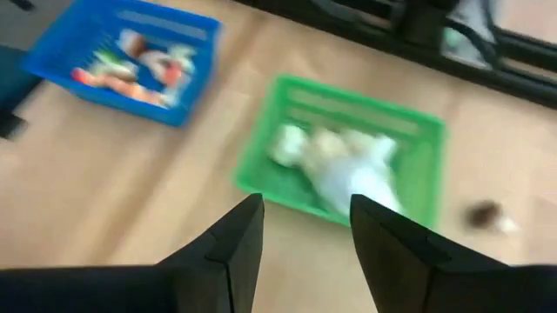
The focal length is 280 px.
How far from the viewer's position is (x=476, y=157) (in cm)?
28.7

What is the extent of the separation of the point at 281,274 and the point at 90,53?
0.302 m

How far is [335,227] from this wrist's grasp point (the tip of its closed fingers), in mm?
159

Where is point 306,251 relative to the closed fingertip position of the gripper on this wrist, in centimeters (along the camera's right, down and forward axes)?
(1.4, 6.4, 13.8)

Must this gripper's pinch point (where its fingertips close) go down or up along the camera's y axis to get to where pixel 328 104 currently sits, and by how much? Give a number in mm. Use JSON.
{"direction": "up", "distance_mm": 68}

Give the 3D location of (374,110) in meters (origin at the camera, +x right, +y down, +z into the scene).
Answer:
(0.084, -0.041, 0.247)

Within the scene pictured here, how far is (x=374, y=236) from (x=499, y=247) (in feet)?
0.812

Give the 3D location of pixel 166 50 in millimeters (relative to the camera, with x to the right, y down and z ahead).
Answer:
(-126, -120, 313)

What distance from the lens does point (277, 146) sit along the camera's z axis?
0.258 meters

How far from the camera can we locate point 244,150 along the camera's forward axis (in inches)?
11.21

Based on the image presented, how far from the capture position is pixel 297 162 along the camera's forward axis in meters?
0.253

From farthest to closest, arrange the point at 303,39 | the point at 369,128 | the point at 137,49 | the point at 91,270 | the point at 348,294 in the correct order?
the point at 303,39
the point at 137,49
the point at 369,128
the point at 348,294
the point at 91,270

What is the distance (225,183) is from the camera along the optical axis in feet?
0.888

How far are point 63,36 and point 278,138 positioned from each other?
0.235 meters

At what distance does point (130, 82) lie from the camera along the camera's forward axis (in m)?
0.294

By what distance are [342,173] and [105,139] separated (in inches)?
9.49

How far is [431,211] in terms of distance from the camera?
20.6 centimetres

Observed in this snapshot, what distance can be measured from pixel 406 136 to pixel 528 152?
0.478 feet

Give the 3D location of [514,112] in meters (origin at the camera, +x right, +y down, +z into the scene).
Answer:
(0.261, -0.050, 0.309)

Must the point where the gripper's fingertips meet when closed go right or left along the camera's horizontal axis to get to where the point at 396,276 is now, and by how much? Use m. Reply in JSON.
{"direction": "right", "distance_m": 0.020}

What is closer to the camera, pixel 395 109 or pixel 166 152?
pixel 395 109

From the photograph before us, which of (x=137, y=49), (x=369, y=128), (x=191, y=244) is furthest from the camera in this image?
(x=137, y=49)

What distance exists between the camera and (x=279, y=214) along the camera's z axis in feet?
0.853

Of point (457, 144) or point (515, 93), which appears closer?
point (457, 144)

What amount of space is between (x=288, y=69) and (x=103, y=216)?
24.2 cm

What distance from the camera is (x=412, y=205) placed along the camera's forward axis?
232 mm
